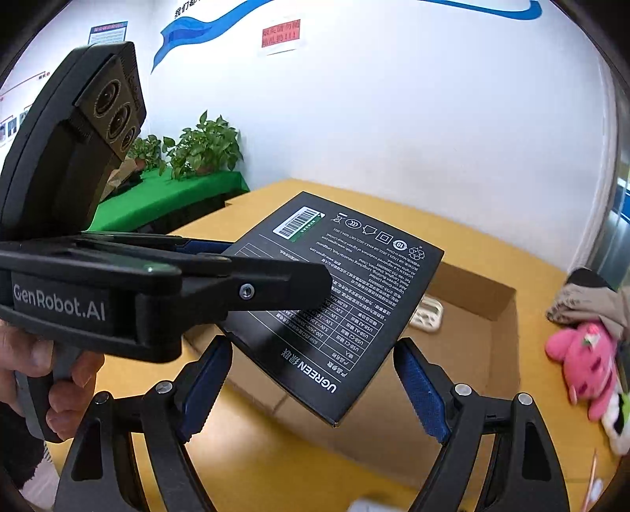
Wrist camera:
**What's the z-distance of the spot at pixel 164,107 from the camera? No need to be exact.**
approximately 1326 mm

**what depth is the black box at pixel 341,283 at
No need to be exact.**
approximately 109 mm

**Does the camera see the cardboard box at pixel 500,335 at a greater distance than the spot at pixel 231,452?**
yes

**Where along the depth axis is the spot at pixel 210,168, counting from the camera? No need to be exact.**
approximately 1108 mm

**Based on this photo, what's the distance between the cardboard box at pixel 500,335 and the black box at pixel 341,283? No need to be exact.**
approximately 374 mm

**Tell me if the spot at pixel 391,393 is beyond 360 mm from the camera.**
no

